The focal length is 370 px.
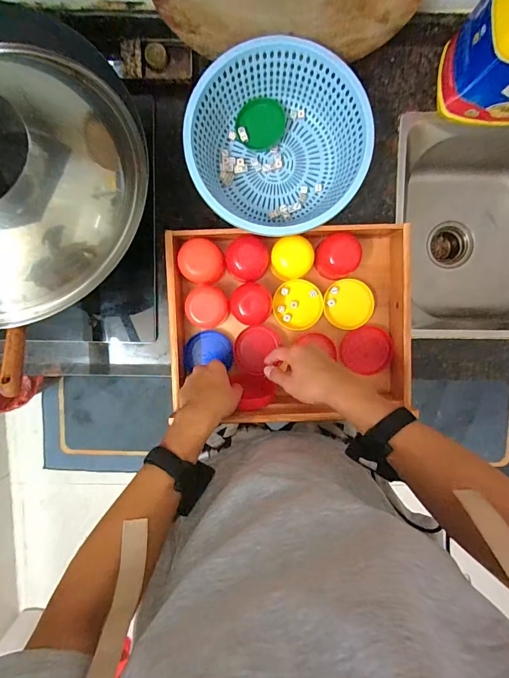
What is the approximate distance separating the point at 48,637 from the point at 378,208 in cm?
72.4

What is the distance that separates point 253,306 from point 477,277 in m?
0.611

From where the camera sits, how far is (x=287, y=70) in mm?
579

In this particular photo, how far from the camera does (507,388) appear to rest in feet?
5.217

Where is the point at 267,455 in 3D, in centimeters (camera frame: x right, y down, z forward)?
(1.8, 15.5, 49.6)

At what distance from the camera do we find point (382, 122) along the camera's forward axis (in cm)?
66.0

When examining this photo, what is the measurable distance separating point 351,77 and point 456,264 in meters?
0.543

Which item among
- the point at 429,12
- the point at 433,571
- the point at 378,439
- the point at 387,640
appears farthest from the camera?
the point at 429,12

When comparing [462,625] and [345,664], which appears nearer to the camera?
[345,664]

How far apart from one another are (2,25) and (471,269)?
0.988m

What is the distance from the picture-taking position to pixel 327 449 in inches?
21.46

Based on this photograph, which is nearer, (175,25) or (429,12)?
(175,25)

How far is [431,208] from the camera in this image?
0.889 m

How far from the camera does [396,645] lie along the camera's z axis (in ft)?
0.614

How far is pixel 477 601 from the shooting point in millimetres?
250

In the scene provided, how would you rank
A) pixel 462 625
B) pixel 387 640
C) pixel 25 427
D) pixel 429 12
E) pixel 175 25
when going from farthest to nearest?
1. pixel 25 427
2. pixel 429 12
3. pixel 175 25
4. pixel 462 625
5. pixel 387 640

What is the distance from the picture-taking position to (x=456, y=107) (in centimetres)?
60.8

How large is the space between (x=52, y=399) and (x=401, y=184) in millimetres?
1458

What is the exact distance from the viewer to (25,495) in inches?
60.87

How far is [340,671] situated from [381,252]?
1.987 feet

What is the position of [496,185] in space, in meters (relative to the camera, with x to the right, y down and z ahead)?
(0.548, -0.349, 0.850)

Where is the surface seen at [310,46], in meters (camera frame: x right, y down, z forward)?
(0.082, -0.424, 0.542)

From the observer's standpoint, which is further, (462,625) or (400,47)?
(400,47)
